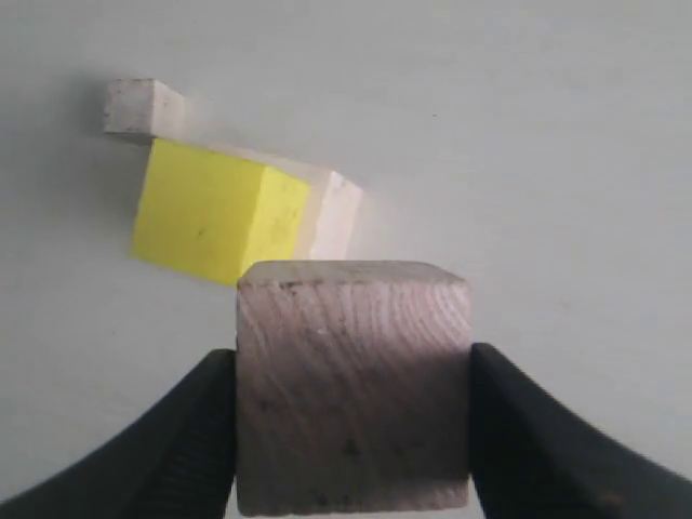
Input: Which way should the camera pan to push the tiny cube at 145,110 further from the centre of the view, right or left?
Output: Right.
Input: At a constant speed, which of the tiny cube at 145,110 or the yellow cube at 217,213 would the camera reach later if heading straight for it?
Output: The tiny cube.
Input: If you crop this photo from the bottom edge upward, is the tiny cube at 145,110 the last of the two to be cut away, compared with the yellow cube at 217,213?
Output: Yes.
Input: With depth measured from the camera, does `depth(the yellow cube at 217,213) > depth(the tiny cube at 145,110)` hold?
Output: No.
